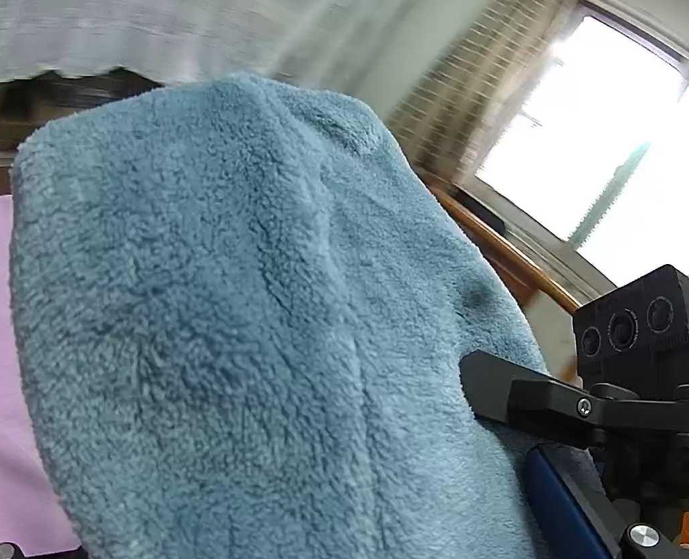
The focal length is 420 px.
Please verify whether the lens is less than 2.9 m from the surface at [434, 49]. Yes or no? yes
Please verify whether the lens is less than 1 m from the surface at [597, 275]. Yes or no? no
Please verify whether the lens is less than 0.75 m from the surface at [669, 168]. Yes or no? no
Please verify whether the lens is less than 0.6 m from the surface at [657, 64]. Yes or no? no
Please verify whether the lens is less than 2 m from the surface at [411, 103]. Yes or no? yes
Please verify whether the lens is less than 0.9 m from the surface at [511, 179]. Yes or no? no
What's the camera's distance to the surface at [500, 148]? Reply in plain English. Along the camera's viewing axis, the surface at [500, 148] is 1.6 m out.
